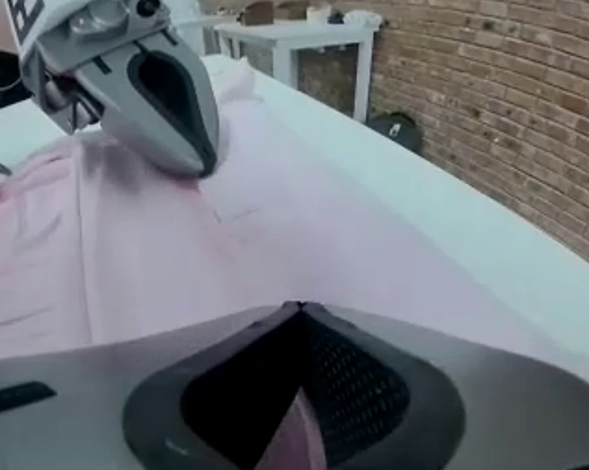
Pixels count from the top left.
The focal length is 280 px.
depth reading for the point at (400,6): 93 cm
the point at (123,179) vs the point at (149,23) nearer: The point at (149,23)
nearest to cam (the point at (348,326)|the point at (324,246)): The point at (348,326)
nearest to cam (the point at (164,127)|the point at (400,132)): The point at (164,127)
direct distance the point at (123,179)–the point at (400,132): 127 cm
